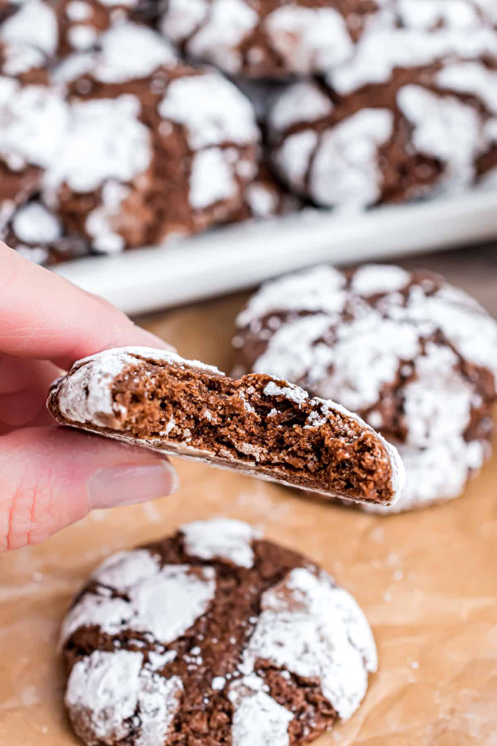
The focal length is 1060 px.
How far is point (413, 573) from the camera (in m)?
0.239
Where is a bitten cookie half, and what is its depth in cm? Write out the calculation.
Pixel: (230, 421)
Edges: (59, 380), (402, 469)
Span in the image = sqrt((402 - 59)**2 + (469 - 380)**2) = 354 px
True span ~ 5.6 cm
Distance from the camera = focal length * true span / span in the image = 1060 * 5.6 / 354 = 16.8 cm
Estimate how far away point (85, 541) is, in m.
0.245
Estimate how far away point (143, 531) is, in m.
0.250
